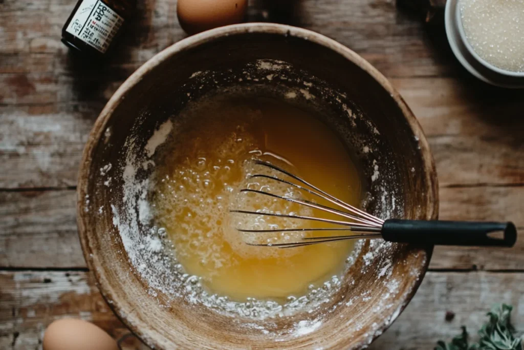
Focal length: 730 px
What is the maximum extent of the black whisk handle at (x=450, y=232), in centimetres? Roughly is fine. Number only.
9
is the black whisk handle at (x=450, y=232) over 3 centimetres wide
No
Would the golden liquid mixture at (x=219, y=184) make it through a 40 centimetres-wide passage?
Yes
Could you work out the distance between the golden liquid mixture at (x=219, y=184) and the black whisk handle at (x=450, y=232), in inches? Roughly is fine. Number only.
8
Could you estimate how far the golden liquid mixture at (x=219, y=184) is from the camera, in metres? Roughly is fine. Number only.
0.62
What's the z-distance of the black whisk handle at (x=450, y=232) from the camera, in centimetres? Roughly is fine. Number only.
50
